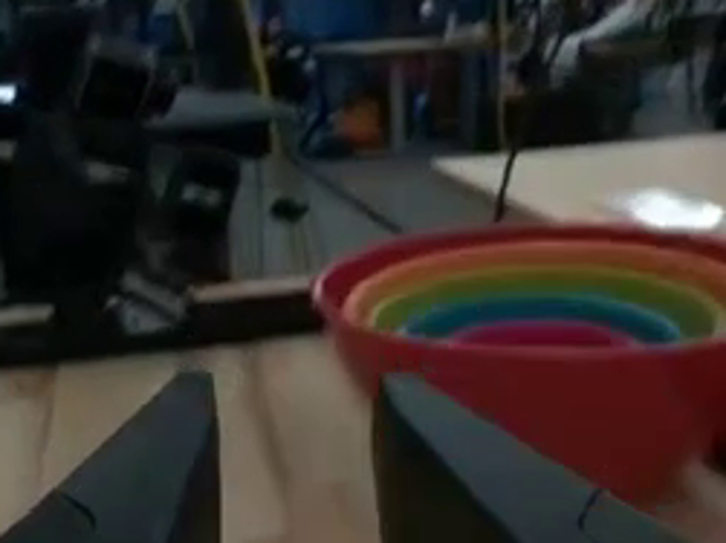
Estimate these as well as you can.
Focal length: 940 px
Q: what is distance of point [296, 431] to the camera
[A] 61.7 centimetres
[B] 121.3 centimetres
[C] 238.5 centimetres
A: A
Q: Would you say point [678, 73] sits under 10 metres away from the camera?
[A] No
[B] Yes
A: B
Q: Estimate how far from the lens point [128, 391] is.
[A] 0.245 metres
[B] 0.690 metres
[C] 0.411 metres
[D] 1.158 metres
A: B
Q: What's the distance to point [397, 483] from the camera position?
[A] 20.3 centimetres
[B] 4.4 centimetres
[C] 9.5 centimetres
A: C
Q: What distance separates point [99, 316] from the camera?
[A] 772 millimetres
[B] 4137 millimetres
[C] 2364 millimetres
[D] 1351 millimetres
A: A
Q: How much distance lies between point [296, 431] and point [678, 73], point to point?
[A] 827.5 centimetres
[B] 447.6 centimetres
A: B
